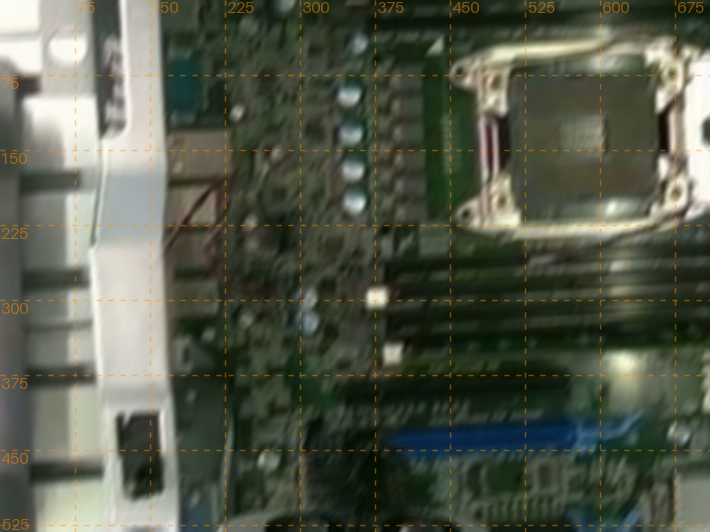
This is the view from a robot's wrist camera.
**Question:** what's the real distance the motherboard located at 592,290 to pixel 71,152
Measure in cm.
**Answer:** 21.6

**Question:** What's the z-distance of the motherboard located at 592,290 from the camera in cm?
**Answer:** 37.0

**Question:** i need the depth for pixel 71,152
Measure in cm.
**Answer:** 36.7

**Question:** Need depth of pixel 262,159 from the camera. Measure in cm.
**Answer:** 35.2

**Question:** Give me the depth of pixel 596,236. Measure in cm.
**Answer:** 36.9

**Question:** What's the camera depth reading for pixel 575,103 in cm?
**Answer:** 36.1

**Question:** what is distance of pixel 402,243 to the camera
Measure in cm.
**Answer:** 36.3

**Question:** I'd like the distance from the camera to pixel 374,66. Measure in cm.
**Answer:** 35.3

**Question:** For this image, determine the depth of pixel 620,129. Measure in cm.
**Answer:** 36.3

